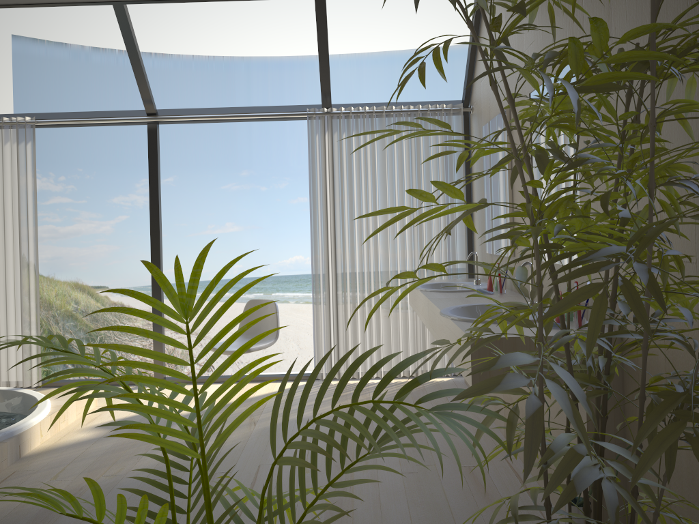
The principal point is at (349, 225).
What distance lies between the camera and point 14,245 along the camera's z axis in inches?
182

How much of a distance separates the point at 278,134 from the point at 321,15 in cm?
1098

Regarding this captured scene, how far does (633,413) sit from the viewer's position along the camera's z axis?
2044mm

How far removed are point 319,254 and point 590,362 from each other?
12.2 feet

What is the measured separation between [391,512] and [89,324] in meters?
12.8

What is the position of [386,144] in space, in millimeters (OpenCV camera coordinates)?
(279, -618, 4622)

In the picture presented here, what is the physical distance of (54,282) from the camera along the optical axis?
43.7 ft

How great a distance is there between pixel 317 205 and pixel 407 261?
0.80 metres

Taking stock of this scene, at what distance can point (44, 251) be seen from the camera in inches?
519

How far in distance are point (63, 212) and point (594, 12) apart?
43.8 ft

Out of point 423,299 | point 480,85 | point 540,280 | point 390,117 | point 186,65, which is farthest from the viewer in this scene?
point 186,65

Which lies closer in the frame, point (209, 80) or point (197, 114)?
point (197, 114)

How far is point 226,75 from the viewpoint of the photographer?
14.9 m

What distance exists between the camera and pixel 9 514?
2.57 meters

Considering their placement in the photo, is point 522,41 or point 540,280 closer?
point 540,280

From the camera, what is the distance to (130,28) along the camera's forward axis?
423 centimetres

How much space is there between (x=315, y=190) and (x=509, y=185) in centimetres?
161

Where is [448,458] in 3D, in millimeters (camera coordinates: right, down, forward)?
(496, 1173, 3039)

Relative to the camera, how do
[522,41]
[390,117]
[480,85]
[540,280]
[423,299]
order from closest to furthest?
[540,280] < [522,41] < [423,299] < [480,85] < [390,117]

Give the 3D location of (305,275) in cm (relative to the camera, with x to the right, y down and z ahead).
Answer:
(-109, 123, 1500)

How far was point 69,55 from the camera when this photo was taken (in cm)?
1359

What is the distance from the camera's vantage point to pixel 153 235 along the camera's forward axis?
15.5 feet

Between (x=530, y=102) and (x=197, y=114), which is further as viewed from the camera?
(x=197, y=114)
